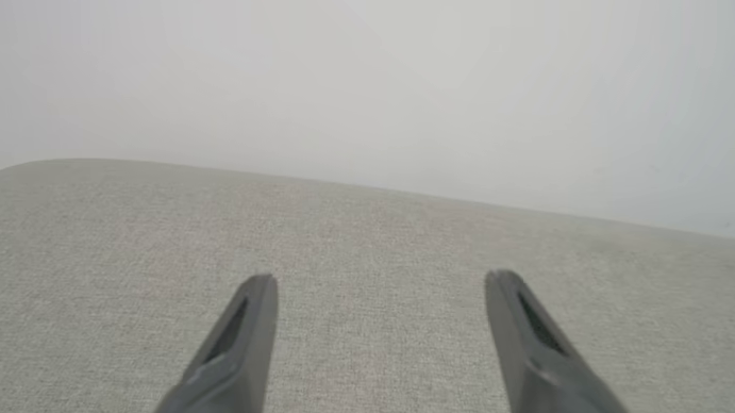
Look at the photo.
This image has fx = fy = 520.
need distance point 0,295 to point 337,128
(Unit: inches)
17.4 inches.
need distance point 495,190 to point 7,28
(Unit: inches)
25.3 inches.
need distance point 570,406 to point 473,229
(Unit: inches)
15.7 inches.
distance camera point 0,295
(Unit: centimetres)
32.2 centimetres.
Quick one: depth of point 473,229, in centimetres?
46.5 centimetres.
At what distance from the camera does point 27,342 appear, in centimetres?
28.9 centimetres.
